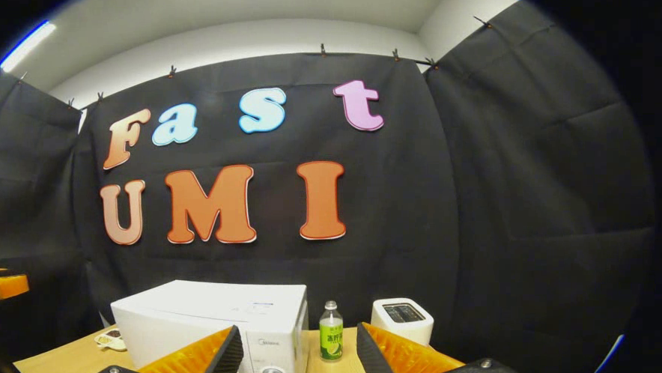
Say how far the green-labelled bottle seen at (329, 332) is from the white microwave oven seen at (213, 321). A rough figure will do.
314 millimetres

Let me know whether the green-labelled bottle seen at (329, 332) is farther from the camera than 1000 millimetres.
no

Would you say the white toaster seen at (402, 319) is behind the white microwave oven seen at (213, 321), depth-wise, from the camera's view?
yes

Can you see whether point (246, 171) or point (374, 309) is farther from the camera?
point (246, 171)

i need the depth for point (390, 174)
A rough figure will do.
929 millimetres

